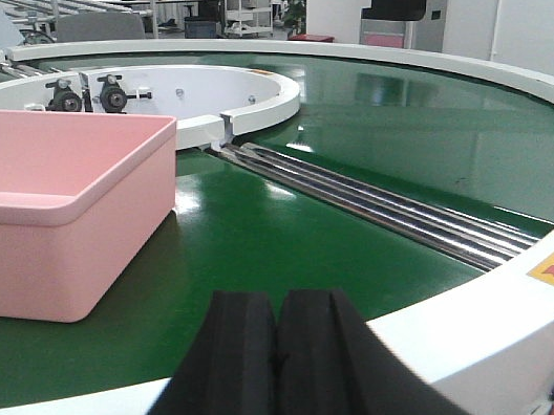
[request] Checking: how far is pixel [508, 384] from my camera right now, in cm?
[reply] 31.5 cm.
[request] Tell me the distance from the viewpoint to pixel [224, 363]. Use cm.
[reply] 9.0 cm.
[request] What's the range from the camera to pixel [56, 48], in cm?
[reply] 156.4 cm.
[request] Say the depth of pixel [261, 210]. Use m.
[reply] 0.571 m.
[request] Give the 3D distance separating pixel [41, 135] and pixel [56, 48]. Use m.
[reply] 1.145 m.
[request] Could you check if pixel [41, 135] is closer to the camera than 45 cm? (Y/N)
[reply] N.
